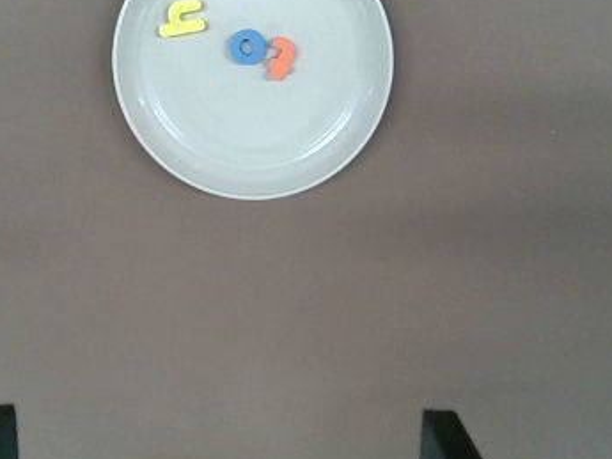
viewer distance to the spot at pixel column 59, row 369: 23.4 inches.
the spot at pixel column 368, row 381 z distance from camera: 24.0 inches.
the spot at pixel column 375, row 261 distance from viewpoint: 22.3 inches.
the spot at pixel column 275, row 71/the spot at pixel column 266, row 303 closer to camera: The spot at pixel column 275, row 71.
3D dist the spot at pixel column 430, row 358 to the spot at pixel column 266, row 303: 5.9 inches.
